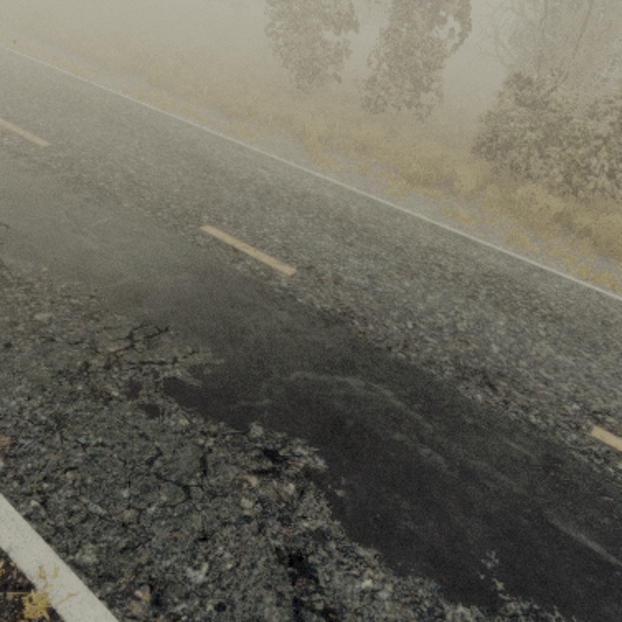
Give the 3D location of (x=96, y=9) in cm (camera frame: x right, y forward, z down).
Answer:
(-1045, 2512, -1486)

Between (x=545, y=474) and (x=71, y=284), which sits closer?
(x=545, y=474)

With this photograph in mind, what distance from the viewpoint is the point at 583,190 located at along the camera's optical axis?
35.6 feet

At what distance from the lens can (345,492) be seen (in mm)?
3852

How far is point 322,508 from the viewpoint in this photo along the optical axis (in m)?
3.73

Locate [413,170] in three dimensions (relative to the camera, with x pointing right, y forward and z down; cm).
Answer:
(218, 1081, -300)

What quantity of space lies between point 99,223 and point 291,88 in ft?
38.8

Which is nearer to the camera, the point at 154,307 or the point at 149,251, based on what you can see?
the point at 154,307

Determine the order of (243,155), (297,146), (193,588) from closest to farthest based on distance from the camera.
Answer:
(193,588)
(243,155)
(297,146)

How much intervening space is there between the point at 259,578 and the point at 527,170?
36.6 feet

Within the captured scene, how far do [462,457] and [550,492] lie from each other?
0.69 m

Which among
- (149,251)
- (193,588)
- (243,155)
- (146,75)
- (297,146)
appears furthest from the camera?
(146,75)

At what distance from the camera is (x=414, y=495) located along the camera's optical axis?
3.90 meters

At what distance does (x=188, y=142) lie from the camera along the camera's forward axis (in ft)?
32.6

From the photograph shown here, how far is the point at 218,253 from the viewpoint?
251 inches

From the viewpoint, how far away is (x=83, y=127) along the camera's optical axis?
945 centimetres

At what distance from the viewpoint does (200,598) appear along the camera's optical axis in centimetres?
319

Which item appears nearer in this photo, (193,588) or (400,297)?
(193,588)

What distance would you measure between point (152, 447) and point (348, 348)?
2.04m

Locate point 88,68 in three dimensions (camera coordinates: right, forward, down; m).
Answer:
(-6.20, 14.54, -6.84)

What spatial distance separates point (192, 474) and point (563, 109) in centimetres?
1132

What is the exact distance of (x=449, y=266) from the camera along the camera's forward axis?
23.8 ft

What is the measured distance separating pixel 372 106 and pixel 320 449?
14788 mm
